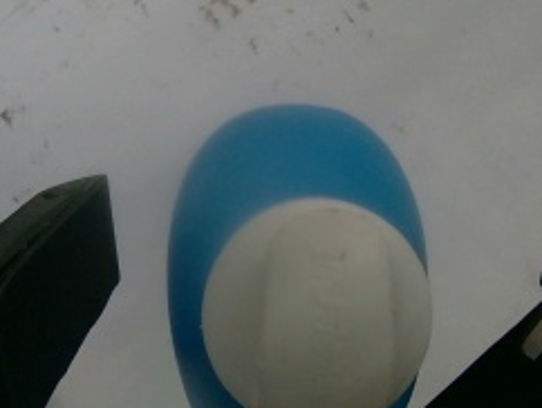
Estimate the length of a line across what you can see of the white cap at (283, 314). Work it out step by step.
True size ≈ 3.1 cm
Edge pixels: (202, 314), (431, 314)
Apparent size = 431 - 202 = 229 px
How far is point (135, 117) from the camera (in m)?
0.253
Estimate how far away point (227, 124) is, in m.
0.256
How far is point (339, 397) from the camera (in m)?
0.062
